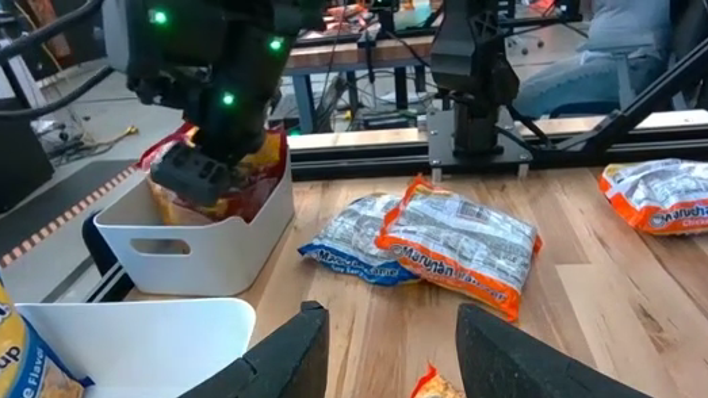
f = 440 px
Input: How far into the scene is the orange Maruchan packet at (673, 196), counting from the camera? Use m. Answer in JSON.
Output: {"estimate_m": 0.40}
Input: Based on this wrist cam shot, is the orange Maruchan packet at (673, 196) left of where the TCP is now? Answer in JSON.
Output: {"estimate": false}
